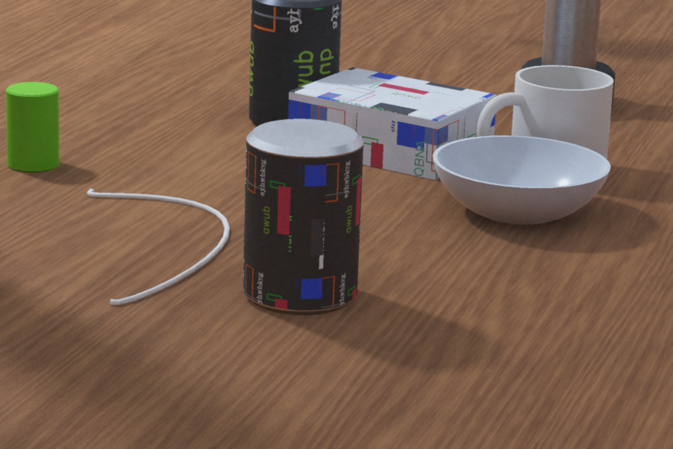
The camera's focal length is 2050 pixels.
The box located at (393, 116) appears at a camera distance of 1.6 meters.
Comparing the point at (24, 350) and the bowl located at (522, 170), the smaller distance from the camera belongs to the point at (24, 350).
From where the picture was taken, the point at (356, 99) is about 1.6 meters away.
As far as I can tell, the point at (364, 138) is 1.6 meters from the camera.
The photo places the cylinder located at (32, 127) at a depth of 1.5 meters.
